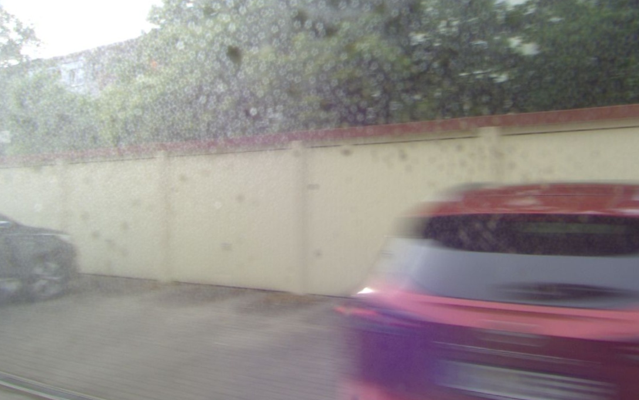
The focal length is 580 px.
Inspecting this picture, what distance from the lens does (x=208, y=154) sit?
9715 mm

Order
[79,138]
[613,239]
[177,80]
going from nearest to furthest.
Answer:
[613,239]
[177,80]
[79,138]

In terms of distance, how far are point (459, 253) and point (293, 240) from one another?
20.6ft

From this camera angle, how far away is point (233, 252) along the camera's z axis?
31.0 ft

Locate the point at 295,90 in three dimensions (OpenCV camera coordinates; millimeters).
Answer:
(-534, -2316, 12604)

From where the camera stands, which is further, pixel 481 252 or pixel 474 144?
pixel 474 144

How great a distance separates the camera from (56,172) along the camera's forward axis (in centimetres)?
1183

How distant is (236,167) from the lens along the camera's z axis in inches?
371

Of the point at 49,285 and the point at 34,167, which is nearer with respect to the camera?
the point at 49,285

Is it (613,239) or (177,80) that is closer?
(613,239)

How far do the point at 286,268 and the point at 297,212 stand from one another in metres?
0.87

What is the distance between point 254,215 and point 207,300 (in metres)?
1.55

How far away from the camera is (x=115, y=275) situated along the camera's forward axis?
11.0 metres

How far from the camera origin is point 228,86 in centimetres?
1350

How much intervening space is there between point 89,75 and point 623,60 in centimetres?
3844

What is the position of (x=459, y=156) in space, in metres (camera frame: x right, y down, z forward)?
(1.82, -0.54, 7.58)

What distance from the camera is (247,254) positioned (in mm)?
9307

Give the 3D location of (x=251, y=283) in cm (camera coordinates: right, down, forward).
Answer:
(-111, 130, 924)

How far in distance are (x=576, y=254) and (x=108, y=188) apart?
33.1 ft

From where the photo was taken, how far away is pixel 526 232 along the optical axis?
2.48m

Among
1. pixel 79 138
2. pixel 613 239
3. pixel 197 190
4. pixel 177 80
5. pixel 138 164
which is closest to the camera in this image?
pixel 613 239

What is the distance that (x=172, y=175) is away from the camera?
10.2 m

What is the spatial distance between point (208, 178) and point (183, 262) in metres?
1.51
